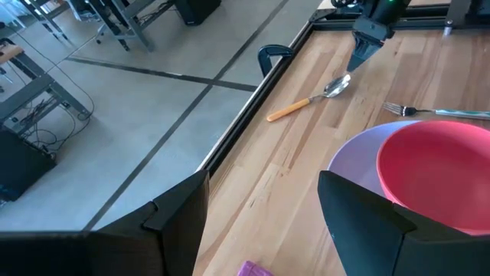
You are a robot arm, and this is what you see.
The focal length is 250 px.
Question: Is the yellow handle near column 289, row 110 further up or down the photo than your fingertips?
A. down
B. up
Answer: B.

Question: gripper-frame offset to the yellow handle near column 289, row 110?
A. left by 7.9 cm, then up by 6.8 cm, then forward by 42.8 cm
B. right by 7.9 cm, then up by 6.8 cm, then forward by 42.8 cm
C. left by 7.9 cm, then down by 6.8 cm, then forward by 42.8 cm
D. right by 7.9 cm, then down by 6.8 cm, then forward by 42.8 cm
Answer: D.

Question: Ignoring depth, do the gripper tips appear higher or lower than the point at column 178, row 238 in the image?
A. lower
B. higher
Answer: B.

